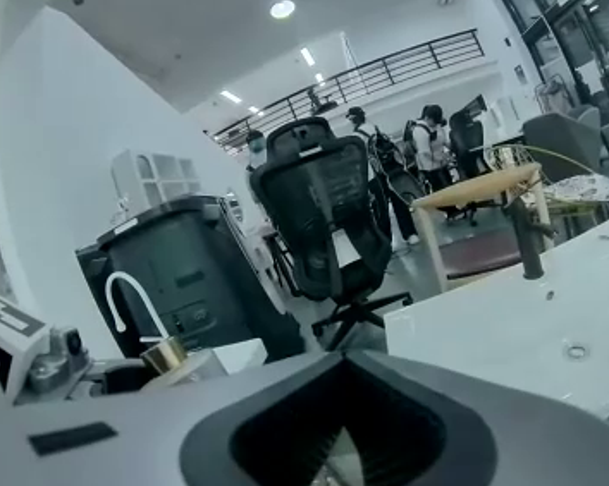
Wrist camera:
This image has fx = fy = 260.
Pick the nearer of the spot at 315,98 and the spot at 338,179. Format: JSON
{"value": "spot at 338,179"}
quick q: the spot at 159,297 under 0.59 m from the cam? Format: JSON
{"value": false}
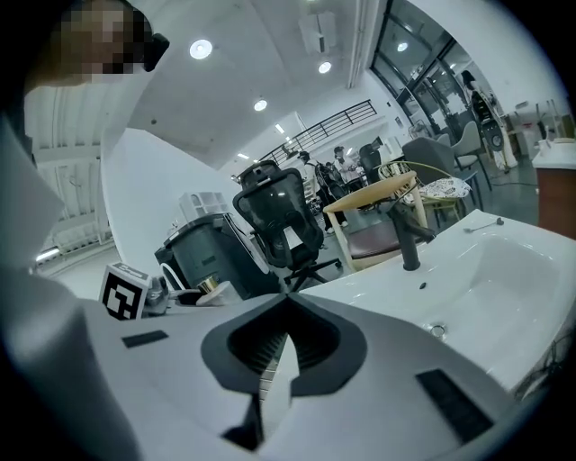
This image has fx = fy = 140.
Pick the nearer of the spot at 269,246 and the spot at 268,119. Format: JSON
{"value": "spot at 269,246"}
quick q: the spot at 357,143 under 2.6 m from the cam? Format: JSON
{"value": false}
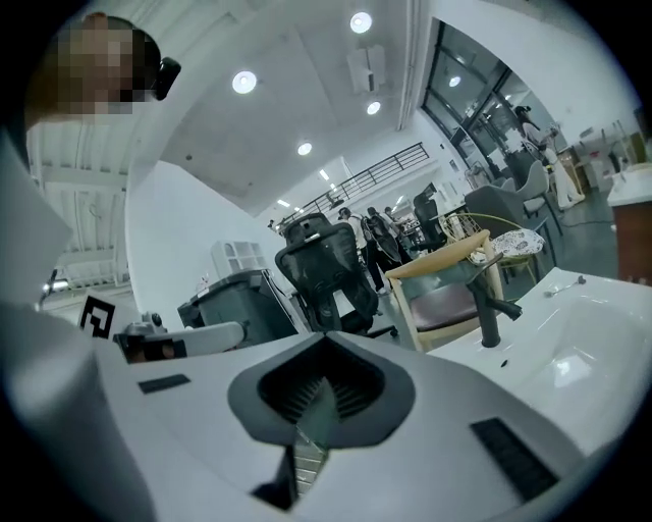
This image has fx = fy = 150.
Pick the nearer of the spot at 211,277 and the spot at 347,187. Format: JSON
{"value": "spot at 211,277"}
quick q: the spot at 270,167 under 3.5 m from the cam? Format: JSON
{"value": false}
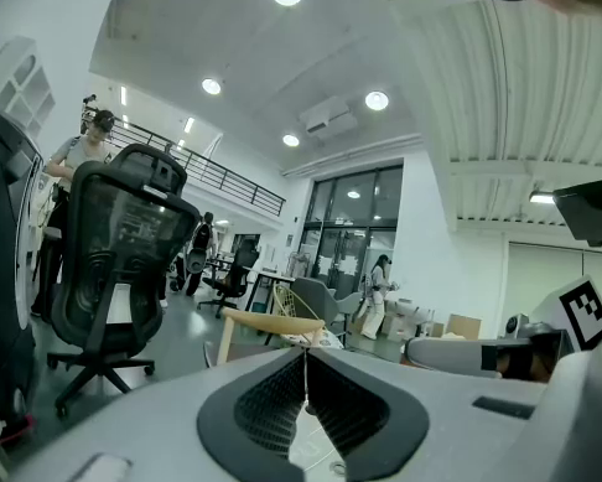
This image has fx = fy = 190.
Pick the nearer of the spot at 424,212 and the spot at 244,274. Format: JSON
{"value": "spot at 244,274"}
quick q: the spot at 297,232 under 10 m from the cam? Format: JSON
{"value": true}
